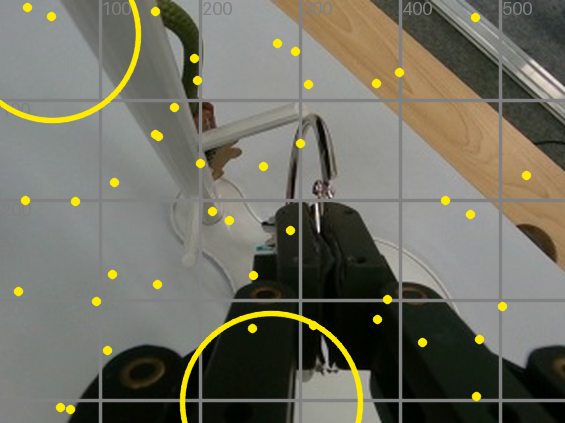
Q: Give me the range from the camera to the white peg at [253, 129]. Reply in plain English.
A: That's 6.2 inches.
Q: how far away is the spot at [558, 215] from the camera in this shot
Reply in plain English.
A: It's about 13.3 inches away.
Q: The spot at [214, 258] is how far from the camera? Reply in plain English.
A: Its depth is about 11.1 inches.
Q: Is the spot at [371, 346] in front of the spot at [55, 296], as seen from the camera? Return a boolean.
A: True
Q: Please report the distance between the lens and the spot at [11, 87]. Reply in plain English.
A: The camera is 12.4 inches from the spot at [11, 87].
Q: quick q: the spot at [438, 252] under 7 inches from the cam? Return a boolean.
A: False
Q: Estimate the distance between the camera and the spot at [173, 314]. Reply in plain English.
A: Around 11.1 inches.
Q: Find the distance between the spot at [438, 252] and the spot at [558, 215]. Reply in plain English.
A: It comes to 5.1 inches.
